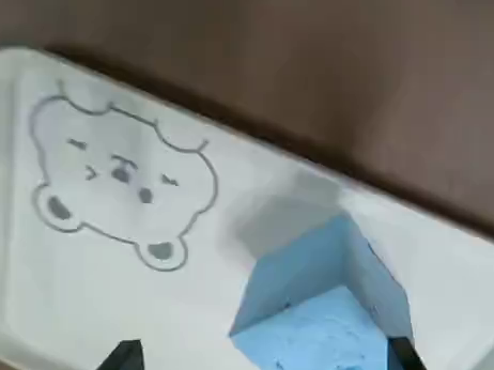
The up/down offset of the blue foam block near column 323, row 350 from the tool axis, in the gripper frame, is 8 mm down.
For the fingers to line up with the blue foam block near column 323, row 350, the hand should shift 21 mm right.
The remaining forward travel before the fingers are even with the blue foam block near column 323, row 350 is 9 mm.
